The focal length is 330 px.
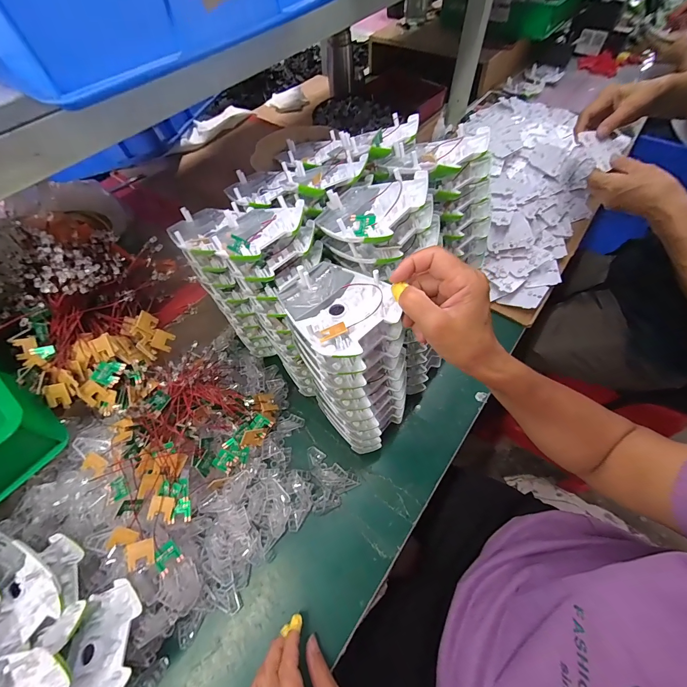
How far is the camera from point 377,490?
0.439 m

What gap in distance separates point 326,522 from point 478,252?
1.349 ft

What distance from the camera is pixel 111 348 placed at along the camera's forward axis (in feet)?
1.283

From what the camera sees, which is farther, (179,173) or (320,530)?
(179,173)

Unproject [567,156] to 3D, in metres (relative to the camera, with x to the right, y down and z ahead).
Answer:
(0.489, -0.409, 0.713)

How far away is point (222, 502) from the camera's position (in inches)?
15.81

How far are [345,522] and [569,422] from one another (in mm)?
288

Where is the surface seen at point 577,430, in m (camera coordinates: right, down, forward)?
(0.235, 0.088, 0.328)

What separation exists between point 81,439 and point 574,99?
5.591 ft

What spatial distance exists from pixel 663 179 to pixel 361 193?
0.508 metres

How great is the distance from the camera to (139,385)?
16.62 inches

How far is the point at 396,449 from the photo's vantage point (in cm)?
46.9

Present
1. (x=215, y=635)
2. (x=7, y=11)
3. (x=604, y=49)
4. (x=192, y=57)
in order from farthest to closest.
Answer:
(x=604, y=49)
(x=215, y=635)
(x=192, y=57)
(x=7, y=11)

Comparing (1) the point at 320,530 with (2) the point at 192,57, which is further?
(1) the point at 320,530

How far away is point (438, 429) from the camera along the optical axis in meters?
0.485

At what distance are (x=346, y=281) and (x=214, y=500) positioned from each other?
1.027 feet

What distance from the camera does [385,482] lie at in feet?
1.462

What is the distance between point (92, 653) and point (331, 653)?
0.240 meters

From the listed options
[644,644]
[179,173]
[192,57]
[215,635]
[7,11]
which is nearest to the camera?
[7,11]

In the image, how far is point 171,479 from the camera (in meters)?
0.382

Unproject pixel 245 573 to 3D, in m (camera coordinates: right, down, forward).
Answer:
(-0.118, 0.276, 0.392)

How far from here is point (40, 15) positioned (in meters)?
0.214

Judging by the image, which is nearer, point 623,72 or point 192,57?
point 192,57
